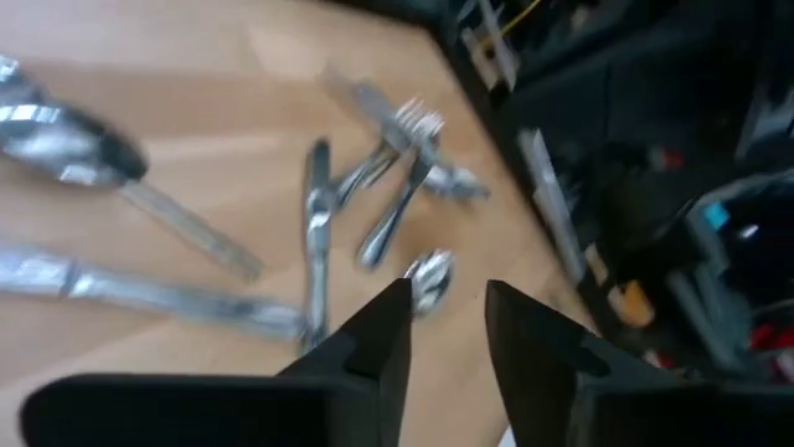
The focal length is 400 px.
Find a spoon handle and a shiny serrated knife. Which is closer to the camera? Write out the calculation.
Spoon handle: pixel (227, 252), depth ≈ 22.1 cm
Shiny serrated knife: pixel (318, 163), depth ≈ 30.3 cm
Compare the depths: 22.1 < 30.3
Closer to the camera: spoon handle
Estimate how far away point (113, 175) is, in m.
0.195
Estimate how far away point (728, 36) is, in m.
0.124
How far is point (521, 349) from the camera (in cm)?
7.9
